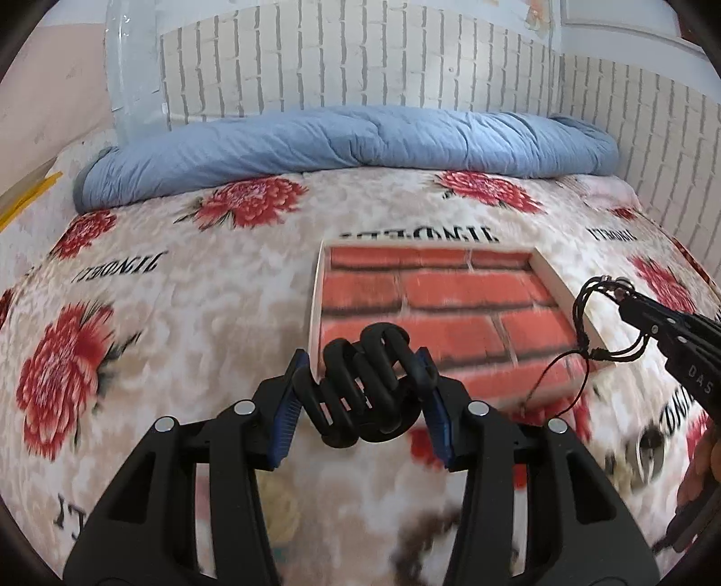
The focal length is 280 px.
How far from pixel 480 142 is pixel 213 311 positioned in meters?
0.79

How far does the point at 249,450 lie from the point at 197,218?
0.57 metres

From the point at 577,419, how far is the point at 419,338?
0.662 feet

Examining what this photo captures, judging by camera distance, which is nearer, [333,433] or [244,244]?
[333,433]

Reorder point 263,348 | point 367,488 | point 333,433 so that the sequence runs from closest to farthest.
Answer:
point 333,433 → point 367,488 → point 263,348

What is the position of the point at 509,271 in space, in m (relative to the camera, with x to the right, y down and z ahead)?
(0.224, -0.023, 0.375)

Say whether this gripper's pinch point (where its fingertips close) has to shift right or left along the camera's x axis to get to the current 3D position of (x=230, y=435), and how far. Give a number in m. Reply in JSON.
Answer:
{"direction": "left", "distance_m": 0.035}

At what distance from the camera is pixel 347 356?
8.6 cm

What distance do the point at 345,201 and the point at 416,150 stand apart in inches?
11.81

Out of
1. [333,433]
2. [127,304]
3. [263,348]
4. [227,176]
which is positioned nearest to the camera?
[333,433]

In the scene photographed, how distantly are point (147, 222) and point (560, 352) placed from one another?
0.81m

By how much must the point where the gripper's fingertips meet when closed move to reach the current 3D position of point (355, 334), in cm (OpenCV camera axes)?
(-0.4, 1.4, 15.3)

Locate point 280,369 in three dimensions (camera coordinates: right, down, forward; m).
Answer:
(-0.075, 0.078, 0.249)

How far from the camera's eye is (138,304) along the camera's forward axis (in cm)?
30.2

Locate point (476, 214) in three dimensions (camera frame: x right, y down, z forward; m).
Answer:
(0.227, -0.141, 0.501)

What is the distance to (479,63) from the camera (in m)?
0.83

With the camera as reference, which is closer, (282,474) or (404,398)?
(404,398)

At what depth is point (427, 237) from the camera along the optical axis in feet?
1.40

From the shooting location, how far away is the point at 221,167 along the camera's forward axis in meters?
0.60

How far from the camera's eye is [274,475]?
0.568 feet

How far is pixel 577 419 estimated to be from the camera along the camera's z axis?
197 mm

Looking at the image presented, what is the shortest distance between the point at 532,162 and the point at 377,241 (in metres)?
0.70

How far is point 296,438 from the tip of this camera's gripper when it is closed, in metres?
0.12

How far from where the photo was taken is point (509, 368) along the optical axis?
0.824 feet

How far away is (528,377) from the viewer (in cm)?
24.0

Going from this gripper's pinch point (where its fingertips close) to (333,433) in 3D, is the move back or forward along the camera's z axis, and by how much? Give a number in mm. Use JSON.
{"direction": "back", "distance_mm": 54}

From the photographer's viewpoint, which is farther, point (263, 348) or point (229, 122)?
point (229, 122)
